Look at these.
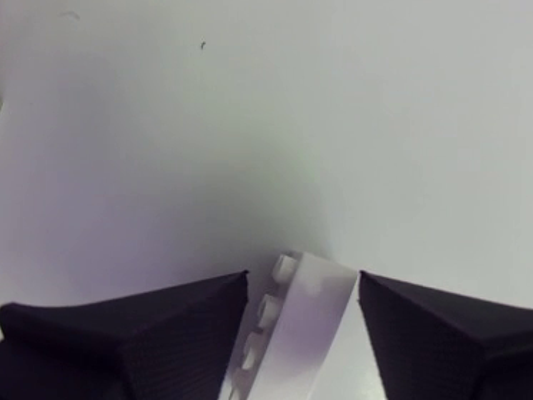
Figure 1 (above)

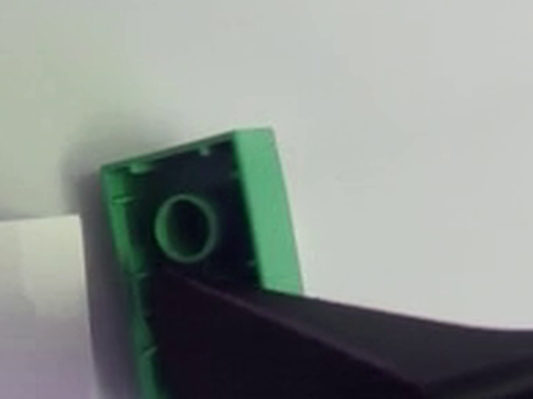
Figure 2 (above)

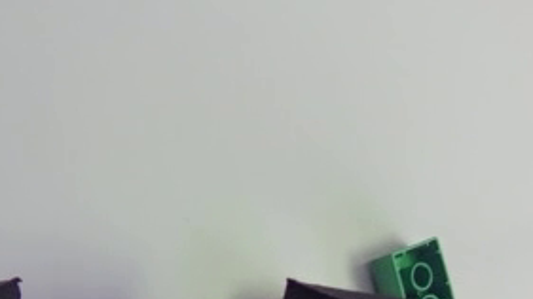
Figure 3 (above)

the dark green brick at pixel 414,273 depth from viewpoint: 0.197 m
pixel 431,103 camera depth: 0.265 m
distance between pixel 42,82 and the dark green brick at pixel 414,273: 0.207 m
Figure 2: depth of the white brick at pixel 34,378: 0.095 m
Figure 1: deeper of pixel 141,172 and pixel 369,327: Pixel 141,172
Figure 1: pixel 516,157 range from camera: 0.138 m
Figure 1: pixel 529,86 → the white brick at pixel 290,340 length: 0.202 m
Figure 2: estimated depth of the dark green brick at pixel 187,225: 0.119 m
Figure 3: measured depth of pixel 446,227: 0.232 m
